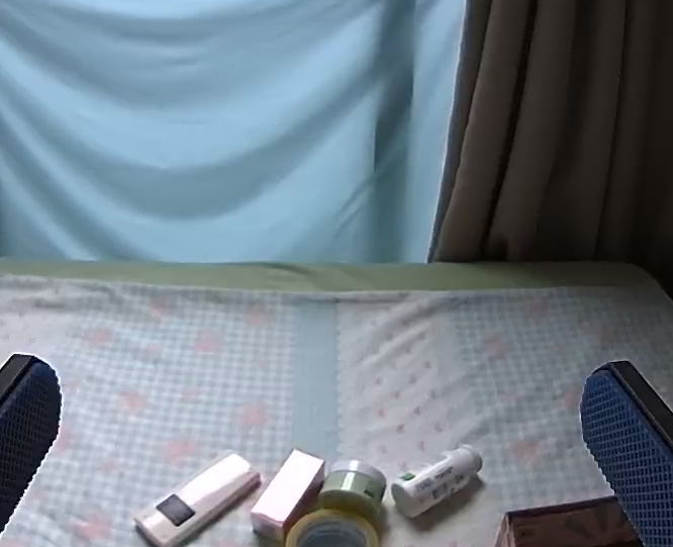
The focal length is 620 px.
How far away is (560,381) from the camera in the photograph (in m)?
0.852

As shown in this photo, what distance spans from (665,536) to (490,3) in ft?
3.129

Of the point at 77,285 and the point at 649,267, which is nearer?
the point at 77,285

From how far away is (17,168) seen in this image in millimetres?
1242

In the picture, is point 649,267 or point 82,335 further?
point 649,267

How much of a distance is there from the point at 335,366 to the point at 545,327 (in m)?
0.337

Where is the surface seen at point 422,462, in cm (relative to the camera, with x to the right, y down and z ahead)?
(10.7, 23.8, 75.1)

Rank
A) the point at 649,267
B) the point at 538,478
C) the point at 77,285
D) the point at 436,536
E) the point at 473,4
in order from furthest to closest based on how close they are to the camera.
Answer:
the point at 649,267 → the point at 77,285 → the point at 473,4 → the point at 538,478 → the point at 436,536

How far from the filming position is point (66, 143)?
1.213m

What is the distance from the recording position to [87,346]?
905 millimetres

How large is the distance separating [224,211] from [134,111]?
28.3 centimetres

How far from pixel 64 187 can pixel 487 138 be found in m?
0.892

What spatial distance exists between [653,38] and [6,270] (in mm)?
1238

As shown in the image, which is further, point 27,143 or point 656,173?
point 27,143

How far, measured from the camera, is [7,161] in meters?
1.232

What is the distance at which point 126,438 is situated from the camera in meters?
0.768

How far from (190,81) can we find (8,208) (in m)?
0.548

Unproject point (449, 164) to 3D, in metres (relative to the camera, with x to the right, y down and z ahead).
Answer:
(0.199, -0.190, 1.074)

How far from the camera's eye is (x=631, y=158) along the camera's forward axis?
1047 mm

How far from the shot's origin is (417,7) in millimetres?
1084

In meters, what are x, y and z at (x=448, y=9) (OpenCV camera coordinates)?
(0.214, -0.491, 1.086)

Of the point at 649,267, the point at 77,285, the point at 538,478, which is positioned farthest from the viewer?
the point at 649,267

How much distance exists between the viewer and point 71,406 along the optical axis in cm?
80.4
